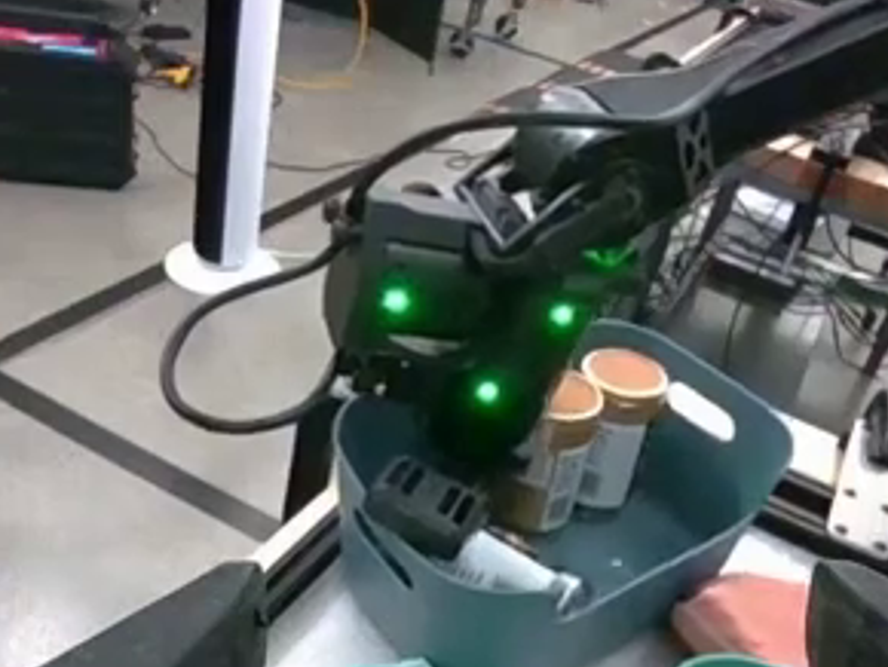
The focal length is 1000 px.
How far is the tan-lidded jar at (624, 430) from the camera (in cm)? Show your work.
Real size ~ 10.8 cm
Endpoints: (623, 503), (626, 350)
Apparent size = sqrt((626 - 623)**2 + (503 - 350)**2) = 153 px
Distance from the camera = focal length * real size / apparent size = 1000 * 10.8 / 153 = 70.6 cm
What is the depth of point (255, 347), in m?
2.407
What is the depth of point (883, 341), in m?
2.700
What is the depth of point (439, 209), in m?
0.470
